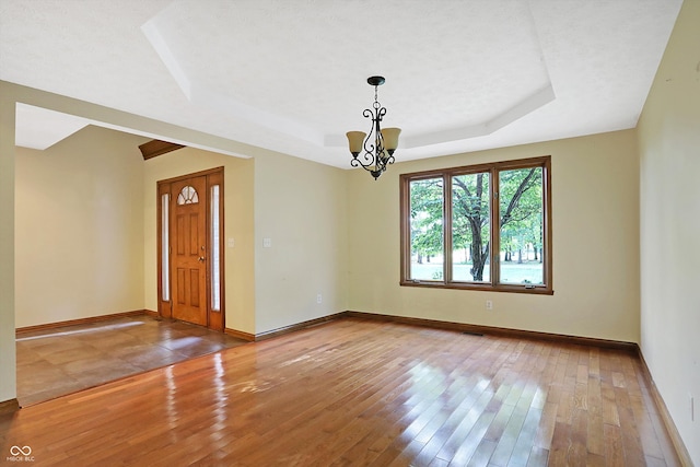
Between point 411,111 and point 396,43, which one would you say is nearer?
point 396,43

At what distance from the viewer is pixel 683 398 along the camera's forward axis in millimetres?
2049

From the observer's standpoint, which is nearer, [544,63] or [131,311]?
[544,63]

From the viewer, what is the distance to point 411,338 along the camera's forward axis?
4.49 metres

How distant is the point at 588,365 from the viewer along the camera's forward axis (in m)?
3.43

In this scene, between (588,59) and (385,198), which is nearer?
(588,59)

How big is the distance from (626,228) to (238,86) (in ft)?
13.5

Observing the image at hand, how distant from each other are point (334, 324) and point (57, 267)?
391 cm

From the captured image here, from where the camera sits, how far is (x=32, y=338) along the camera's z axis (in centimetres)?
448

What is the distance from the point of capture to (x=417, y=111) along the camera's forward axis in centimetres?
368

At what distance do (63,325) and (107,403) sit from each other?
323 centimetres

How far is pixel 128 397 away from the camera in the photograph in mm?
2812

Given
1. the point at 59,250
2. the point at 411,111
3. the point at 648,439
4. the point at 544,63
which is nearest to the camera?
the point at 648,439

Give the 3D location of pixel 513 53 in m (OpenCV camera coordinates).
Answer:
(1.12, -1.24, 2.52)

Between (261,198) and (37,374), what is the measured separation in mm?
2716

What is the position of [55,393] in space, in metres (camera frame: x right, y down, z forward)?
(-2.32, 1.26, 2.88)

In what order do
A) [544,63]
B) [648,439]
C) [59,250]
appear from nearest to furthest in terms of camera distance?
[648,439]
[544,63]
[59,250]

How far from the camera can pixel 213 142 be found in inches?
159

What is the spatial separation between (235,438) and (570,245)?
12.9 feet

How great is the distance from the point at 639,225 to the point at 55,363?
19.5ft

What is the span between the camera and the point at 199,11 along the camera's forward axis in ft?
6.68

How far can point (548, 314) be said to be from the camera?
431 cm

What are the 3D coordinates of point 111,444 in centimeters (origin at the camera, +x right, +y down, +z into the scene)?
(-140, 124, 215)
